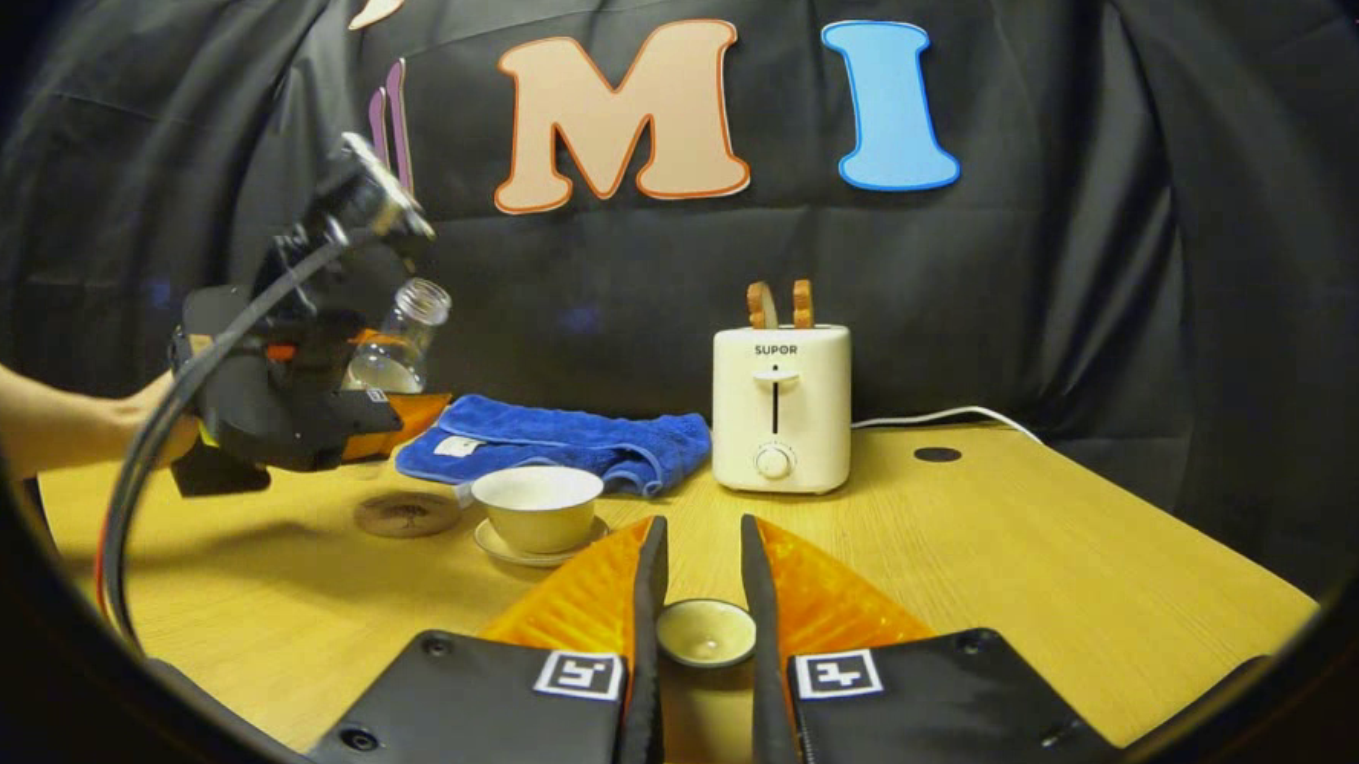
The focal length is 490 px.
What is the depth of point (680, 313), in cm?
64.6
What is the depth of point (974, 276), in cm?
56.1
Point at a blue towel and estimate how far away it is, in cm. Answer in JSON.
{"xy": [643, 455], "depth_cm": 43.6}
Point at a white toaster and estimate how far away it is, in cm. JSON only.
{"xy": [779, 424], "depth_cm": 40.1}
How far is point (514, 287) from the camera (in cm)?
68.4
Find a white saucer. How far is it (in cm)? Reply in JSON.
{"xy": [487, 536], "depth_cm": 28.1}
